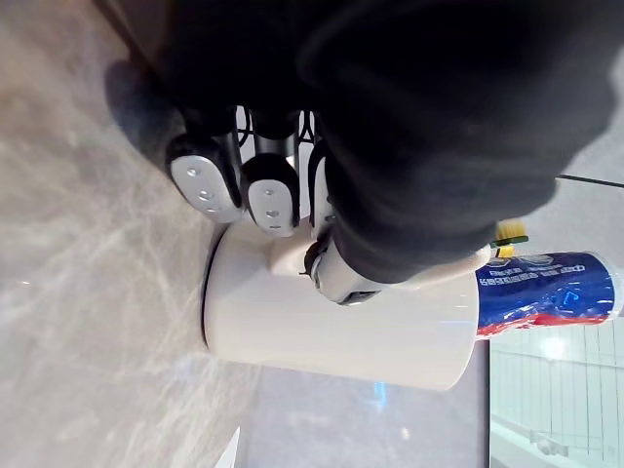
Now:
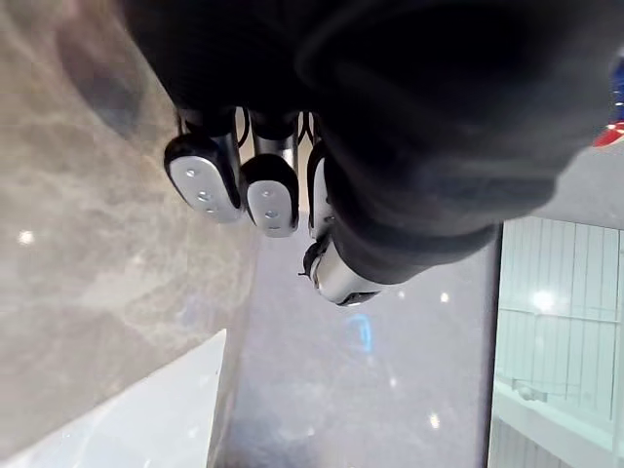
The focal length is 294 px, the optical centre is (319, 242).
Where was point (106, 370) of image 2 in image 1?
out of view
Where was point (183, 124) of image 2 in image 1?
on the gripper
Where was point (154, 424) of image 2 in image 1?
out of view
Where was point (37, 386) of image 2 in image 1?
out of view
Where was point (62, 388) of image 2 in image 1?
out of view
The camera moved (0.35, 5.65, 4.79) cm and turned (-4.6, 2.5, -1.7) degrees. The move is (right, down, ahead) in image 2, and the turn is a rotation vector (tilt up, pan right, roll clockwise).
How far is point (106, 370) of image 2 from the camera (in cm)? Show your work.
Same point in image 1: out of view, so can't triangulate
Depth by eye ≈ 12.1 cm
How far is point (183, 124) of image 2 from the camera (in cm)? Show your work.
Same point in image 1: it moves with the camera, so can't triangulate
Depth by eye ≈ 9.1 cm
